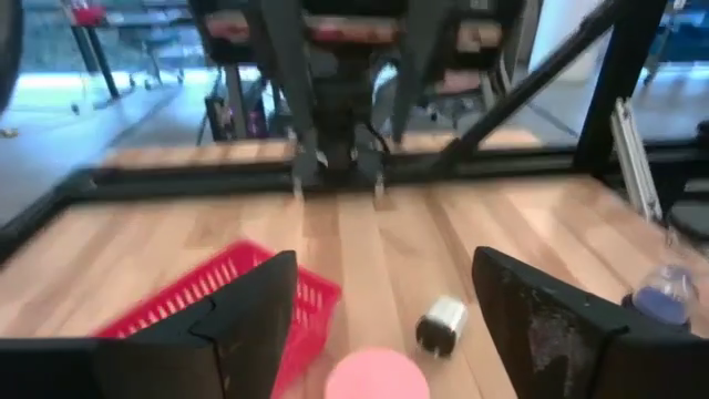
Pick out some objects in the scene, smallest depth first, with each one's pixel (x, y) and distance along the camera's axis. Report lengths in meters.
1. pink round object: [377, 372], 0.155 m
2. white and black cylinder: [438, 331], 0.263 m
3. red plastic basket: [316, 298], 0.272 m
4. clear plastic bottle: [668, 295], 0.277 m

